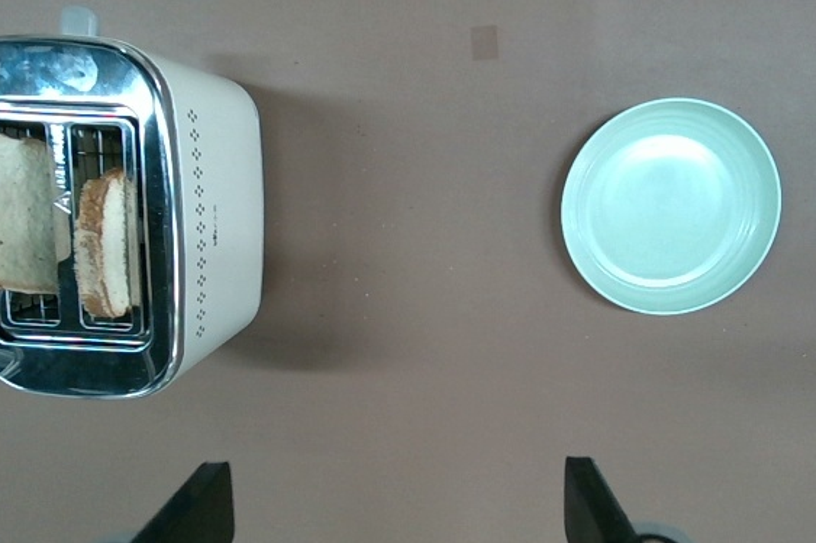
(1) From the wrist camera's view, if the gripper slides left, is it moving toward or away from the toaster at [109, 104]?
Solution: Toward.
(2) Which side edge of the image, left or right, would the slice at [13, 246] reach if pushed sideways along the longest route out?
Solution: Right.
